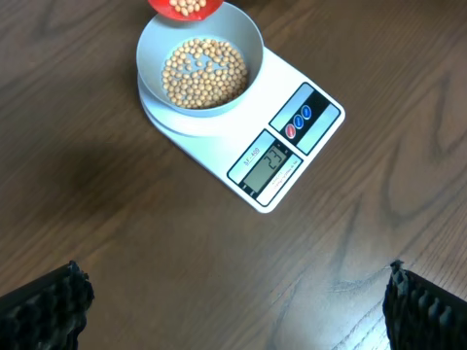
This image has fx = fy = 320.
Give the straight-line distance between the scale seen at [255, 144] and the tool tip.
26cm
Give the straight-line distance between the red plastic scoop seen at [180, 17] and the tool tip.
25cm
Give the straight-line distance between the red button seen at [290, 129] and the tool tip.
27cm
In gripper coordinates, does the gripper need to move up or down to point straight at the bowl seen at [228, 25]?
up
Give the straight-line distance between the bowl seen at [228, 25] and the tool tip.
30cm
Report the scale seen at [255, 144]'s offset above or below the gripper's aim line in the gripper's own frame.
5cm down
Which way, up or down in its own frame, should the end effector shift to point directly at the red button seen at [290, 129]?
down
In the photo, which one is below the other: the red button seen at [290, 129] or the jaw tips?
the jaw tips
